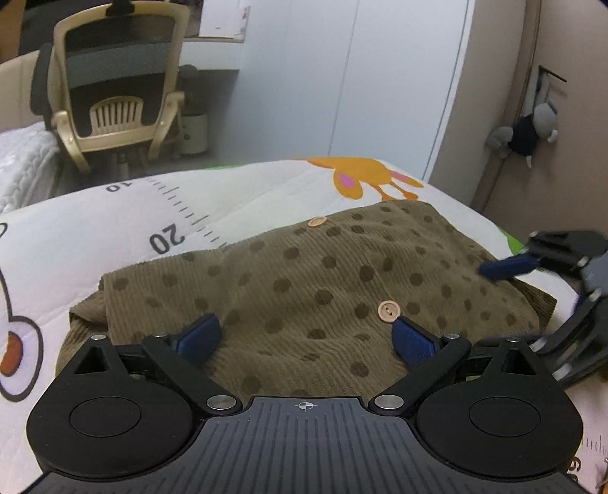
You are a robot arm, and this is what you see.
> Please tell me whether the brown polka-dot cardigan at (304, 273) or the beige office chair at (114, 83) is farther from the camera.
beige office chair
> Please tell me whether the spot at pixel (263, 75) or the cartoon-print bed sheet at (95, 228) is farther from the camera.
spot at pixel (263, 75)
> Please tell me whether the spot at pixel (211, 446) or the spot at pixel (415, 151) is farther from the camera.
spot at pixel (415, 151)
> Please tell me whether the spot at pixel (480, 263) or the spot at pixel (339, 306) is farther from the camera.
spot at pixel (480, 263)
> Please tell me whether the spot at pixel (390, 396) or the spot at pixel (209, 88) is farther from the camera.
spot at pixel (209, 88)
